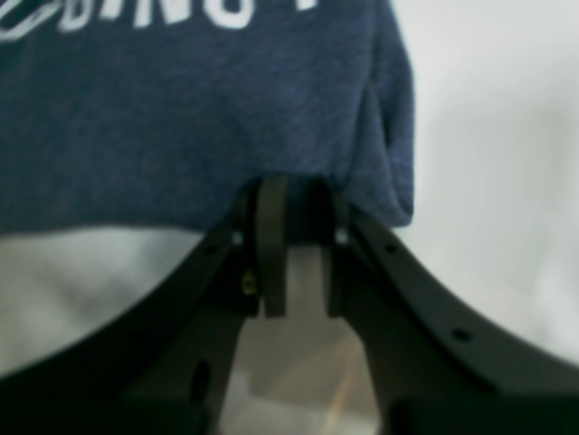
What is the distance between the camera and the point at x=207, y=263? Tell me briefly.
Answer: The camera sees the point at x=207, y=263 at a depth of 7.8 centimeters.
Estimate the real-world distance between the point at x=367, y=223 and the point at x=117, y=269. Tell me briefly.
Answer: The point at x=117, y=269 lies at a distance from the point at x=367, y=223 of about 11.3 centimeters.
The point at x=222, y=239 — depth? Tell me briefly.
Answer: The point at x=222, y=239 appears at a camera distance of 8.7 centimeters.
